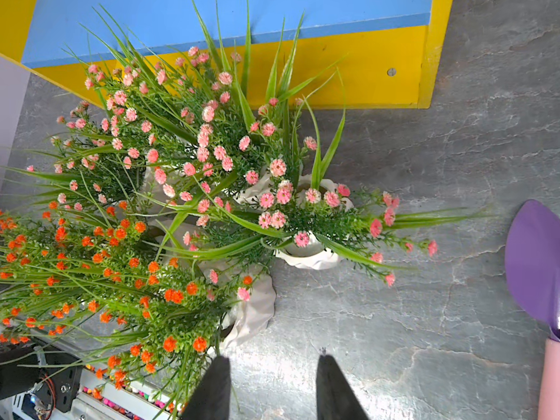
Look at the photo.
- Based on this wrist cam shot, is the purple spade at <552, 285> left of where the TCP is now? Write 1 for yes and 0 for no.
- 0
- What forward advance puts the fingertips level with the purple spade at <552, 285>? A rough figure will do.
- About 13 centimeters.
